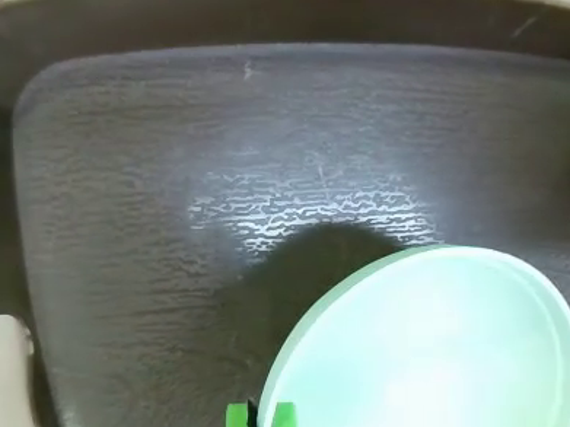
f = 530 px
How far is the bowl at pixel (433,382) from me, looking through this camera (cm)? 17.2
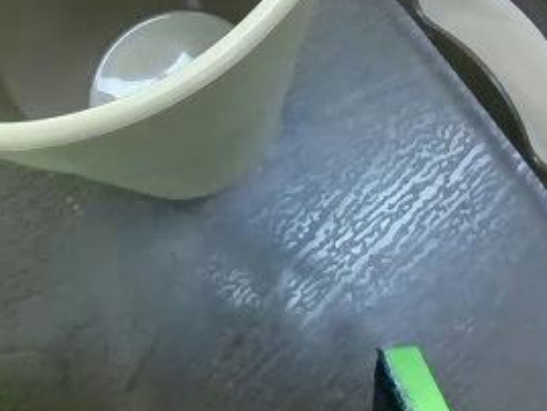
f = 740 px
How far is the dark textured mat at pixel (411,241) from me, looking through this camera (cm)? 24.1
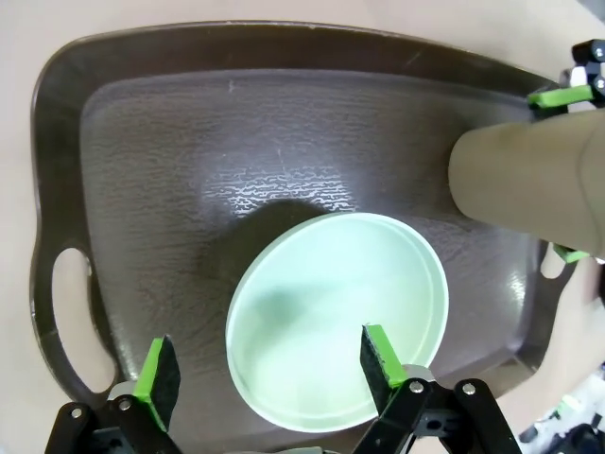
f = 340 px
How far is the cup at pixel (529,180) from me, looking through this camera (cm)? 15.4
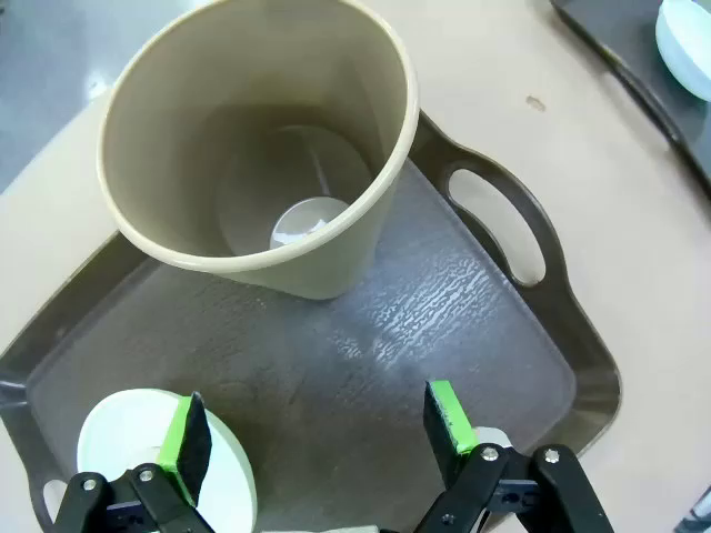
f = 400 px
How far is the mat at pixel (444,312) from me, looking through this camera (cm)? 23.8
